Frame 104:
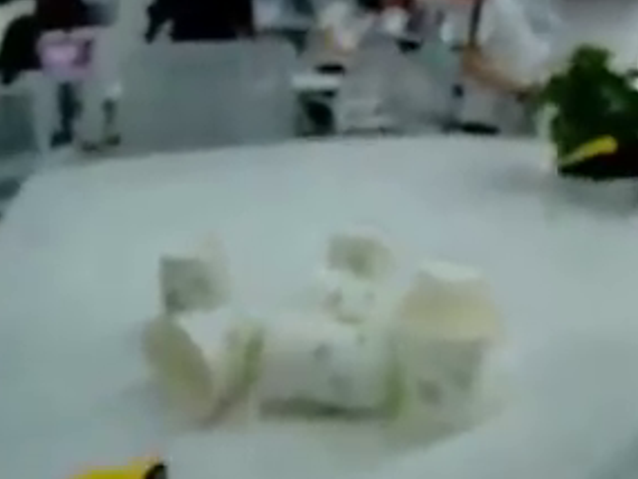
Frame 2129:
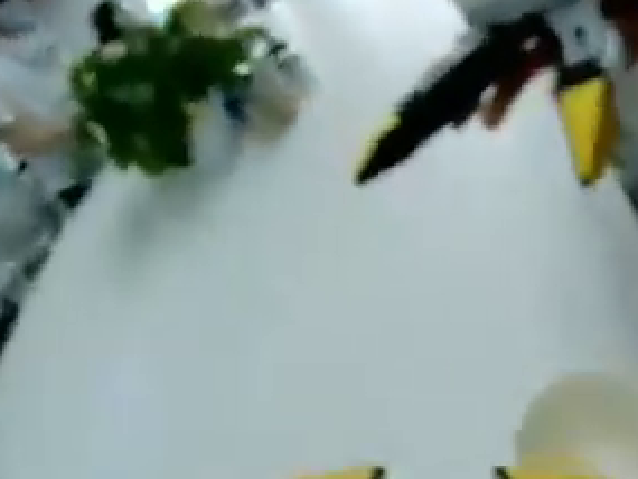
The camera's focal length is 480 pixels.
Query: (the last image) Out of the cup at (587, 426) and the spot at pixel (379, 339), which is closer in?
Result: The cup at (587, 426).
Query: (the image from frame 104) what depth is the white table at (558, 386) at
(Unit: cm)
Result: About 33 cm.
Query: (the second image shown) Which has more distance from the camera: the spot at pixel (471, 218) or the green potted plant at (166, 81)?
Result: The green potted plant at (166, 81).
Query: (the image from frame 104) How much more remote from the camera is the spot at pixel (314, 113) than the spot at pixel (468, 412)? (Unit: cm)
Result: About 251 cm.
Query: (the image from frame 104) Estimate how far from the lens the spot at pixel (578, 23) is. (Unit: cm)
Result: About 493 cm.
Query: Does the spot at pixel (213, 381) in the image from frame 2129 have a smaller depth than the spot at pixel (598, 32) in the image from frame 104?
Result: Yes.
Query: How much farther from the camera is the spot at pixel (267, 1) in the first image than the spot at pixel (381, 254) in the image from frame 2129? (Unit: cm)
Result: 400 cm.
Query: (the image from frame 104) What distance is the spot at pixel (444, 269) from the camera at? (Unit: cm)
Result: About 34 cm.
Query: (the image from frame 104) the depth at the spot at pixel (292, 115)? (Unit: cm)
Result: About 120 cm.
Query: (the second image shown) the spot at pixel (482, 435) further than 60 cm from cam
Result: No.
